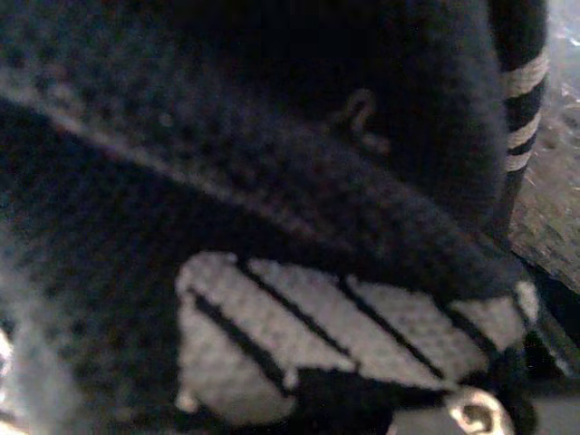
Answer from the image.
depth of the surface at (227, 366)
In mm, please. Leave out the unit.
61
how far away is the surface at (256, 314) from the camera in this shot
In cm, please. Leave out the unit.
6.3
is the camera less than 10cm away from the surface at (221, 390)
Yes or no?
yes
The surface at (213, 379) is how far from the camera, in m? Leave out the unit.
0.060
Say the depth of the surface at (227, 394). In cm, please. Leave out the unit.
6.0
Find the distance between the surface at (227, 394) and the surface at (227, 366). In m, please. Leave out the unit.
0.005
